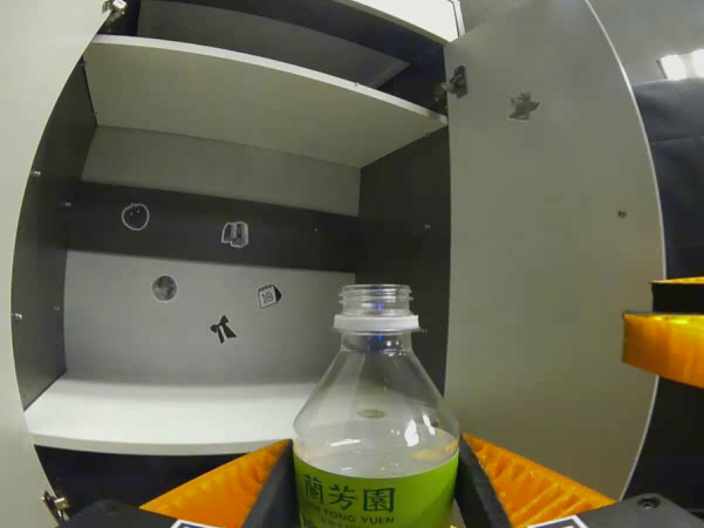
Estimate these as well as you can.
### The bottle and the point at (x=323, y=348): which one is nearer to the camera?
bottle

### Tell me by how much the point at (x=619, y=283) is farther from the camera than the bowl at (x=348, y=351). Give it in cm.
Not visible.

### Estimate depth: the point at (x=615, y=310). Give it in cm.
26.6

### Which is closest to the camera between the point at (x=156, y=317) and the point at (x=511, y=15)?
point at (x=511, y=15)

